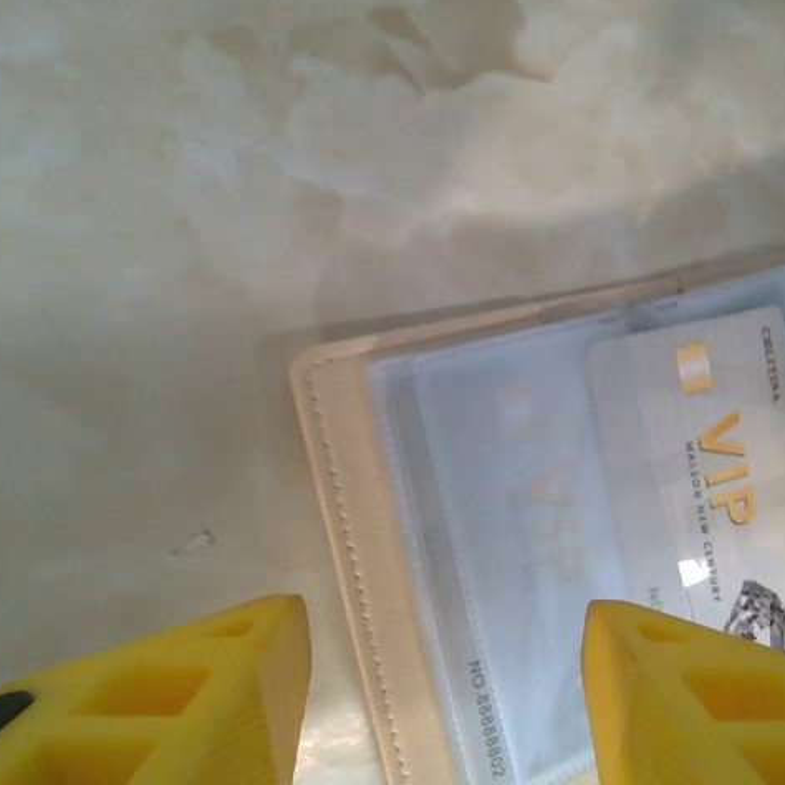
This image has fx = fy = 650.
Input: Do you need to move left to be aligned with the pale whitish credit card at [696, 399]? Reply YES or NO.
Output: NO
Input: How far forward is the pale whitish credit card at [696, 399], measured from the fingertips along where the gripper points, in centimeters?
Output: 7.1cm.
